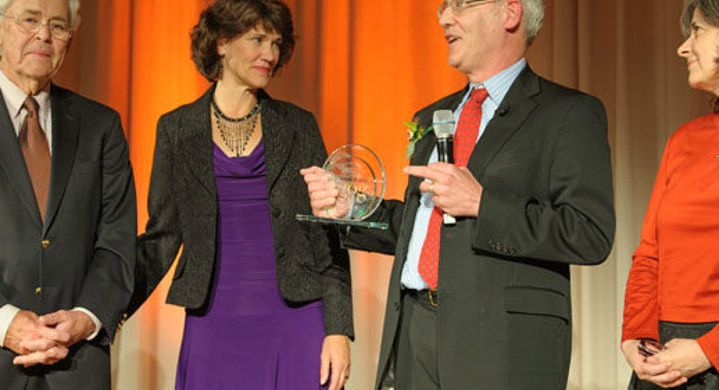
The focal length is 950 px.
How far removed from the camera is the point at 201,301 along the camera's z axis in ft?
9.35

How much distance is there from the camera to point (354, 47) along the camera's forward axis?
4855mm

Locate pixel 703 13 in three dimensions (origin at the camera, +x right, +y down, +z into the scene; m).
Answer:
(0.84, -0.44, 2.33)

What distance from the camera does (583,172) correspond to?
2344 millimetres

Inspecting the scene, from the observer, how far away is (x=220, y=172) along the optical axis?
2932 millimetres

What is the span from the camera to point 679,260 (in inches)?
89.2

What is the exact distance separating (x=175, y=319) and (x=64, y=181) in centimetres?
249

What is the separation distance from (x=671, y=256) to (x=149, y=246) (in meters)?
1.54

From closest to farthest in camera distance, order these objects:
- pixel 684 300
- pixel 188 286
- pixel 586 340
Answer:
pixel 684 300 → pixel 188 286 → pixel 586 340

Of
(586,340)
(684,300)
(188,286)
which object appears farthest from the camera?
(586,340)

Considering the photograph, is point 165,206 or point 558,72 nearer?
point 165,206

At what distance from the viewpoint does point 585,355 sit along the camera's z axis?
4.40m

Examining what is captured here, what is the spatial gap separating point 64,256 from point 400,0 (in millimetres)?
2755

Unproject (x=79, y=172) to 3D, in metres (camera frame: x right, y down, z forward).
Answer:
(-0.76, -0.06, 2.61)

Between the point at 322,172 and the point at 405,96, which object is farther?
the point at 405,96

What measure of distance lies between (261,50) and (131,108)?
7.26 feet

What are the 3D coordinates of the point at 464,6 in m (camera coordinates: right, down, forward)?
(0.29, -0.52, 2.64)

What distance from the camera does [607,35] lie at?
4522mm

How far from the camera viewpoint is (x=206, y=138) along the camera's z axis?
2955mm

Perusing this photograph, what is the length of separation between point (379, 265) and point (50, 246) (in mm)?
2477

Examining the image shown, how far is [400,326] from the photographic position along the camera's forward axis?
8.27 ft

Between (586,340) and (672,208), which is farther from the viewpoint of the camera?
(586,340)

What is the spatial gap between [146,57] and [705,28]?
339cm
